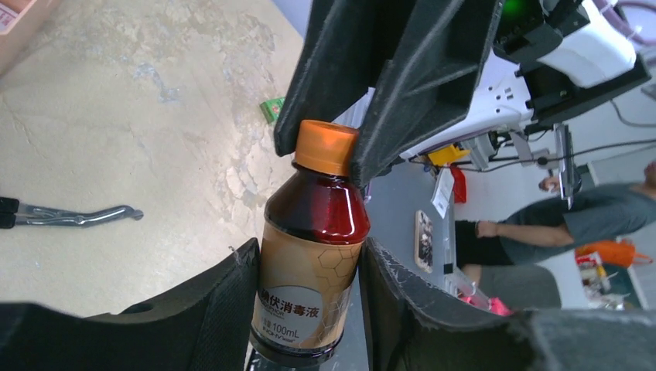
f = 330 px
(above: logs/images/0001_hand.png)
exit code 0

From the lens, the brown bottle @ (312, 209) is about 120 millimeters away.
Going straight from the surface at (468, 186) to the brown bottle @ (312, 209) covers 3300 millimeters.
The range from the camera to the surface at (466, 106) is 156 millimeters.
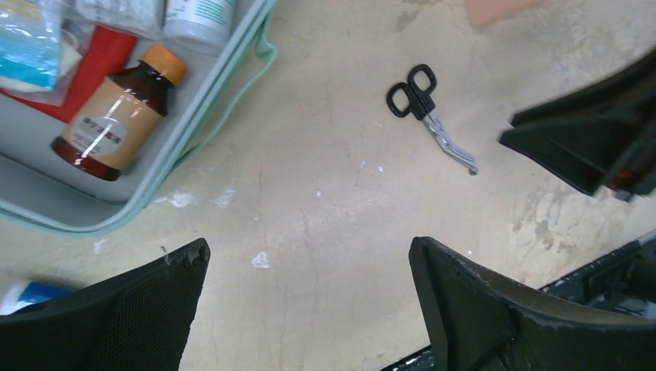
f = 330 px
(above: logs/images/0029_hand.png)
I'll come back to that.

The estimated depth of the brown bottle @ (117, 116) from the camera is 216 millimeters.
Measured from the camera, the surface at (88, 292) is 89 millimeters away.
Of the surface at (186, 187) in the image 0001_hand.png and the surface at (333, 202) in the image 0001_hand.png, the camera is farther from the surface at (186, 187) in the image 0001_hand.png.
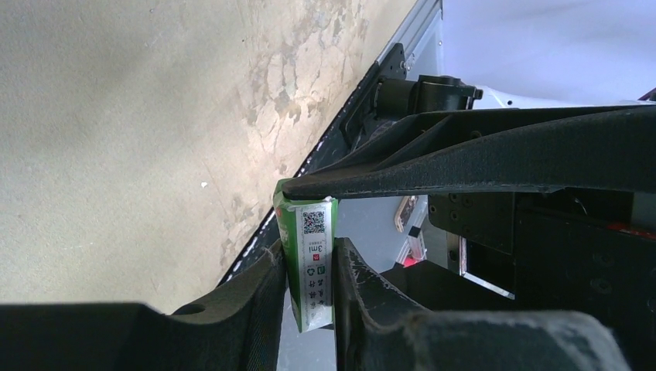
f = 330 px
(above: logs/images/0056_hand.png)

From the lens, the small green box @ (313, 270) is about 128 millimeters away.
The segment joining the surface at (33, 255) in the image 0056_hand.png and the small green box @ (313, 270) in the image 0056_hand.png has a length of 194 millimeters.
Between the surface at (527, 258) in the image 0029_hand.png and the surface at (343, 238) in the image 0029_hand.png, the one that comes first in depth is the surface at (343, 238) in the image 0029_hand.png.
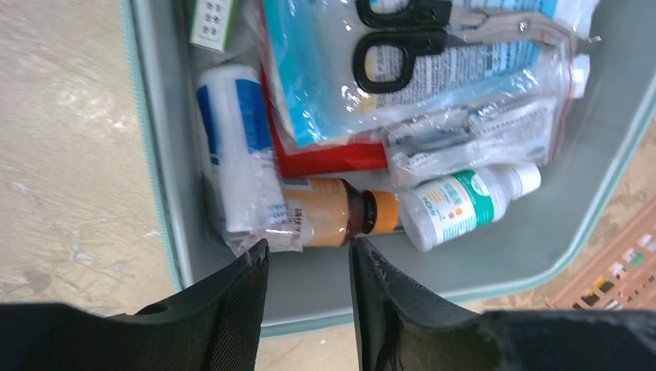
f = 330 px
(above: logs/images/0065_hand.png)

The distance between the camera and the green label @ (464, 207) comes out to 222 millimeters.
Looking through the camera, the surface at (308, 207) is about 193 millimeters away.
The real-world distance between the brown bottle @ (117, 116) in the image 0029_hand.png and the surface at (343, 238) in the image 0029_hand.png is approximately 222 millimeters.
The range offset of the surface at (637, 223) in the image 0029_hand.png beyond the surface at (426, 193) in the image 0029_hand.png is 146 millimeters.
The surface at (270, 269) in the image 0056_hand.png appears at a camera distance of 106 millimeters.
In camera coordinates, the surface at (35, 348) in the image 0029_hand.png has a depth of 61 millimeters.
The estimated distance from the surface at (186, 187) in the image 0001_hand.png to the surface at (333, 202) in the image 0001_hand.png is 331 millimeters.
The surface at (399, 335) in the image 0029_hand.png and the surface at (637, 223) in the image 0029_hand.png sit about 439 millimeters from each other.
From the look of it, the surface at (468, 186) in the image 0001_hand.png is 3155 millimeters from the camera.
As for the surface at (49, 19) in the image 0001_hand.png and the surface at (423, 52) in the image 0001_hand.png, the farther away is the surface at (49, 19) in the image 0001_hand.png.
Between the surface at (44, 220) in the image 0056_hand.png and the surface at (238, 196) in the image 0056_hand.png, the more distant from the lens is the surface at (238, 196) in the image 0056_hand.png.
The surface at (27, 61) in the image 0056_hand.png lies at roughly 178 millimeters from the camera.
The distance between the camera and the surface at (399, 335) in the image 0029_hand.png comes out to 389 millimeters.
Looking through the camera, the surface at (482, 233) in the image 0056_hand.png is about 150 millimeters away.
